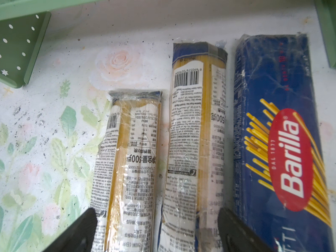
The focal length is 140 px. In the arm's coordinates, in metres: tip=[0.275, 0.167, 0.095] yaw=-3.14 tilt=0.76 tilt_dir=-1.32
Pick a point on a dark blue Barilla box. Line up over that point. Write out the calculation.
Dark blue Barilla box: at (283, 143)
Going straight down, the gripper lands at: (168, 201)
Offset right in the image: about 0.108 m
Offset up in the image: about 0.050 m
Image right, in the arm's axes = (cos(yaw), sin(yaw)) = (cos(-3.14), sin(-3.14)) = (-1.000, -0.002)
Image up, in the arm's axes = (-sin(yaw), cos(yaw)) = (0.002, -1.000)
Move = offset right * image right + offset up * image up = 0.108 * (-1.000, -0.002) + 0.050 * (0.002, -1.000) = (-0.108, -0.050) m
New position = tip + move = (0.275, 0.167) + (-0.108, -0.050) = (0.167, 0.117) m
Distance to move = sqrt((-0.108)^2 + (-0.050)^2) = 0.119 m
Lined up before the move (within 0.02 m)? 0.119 >= 0.02, so no
